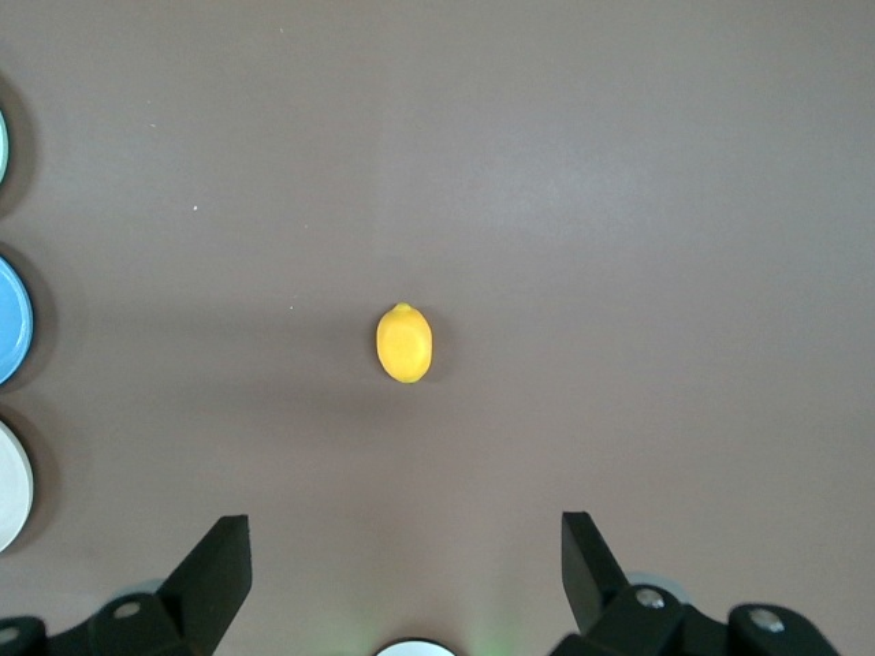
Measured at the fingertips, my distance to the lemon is 42.8 cm.
